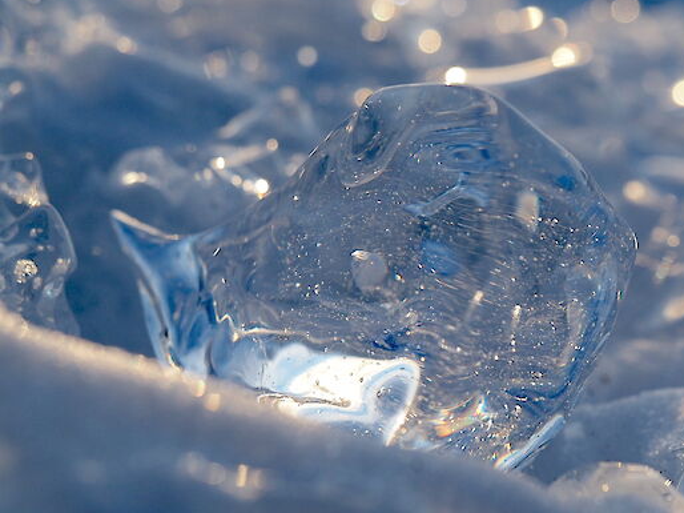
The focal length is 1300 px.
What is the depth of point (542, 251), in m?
0.252
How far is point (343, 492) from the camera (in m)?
0.199
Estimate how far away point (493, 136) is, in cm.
25.6
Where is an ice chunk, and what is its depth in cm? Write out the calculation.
Location: (405, 277)
Opposite edges: (145, 297), (628, 261)
Size in the image = √((628 − 145)² + (297 − 261)²) = 484 px
Actual size ≈ 9.5 cm
Distance = focal length × actual size / size in the image = 1300 × 9.5 / 484 = 25.5 cm
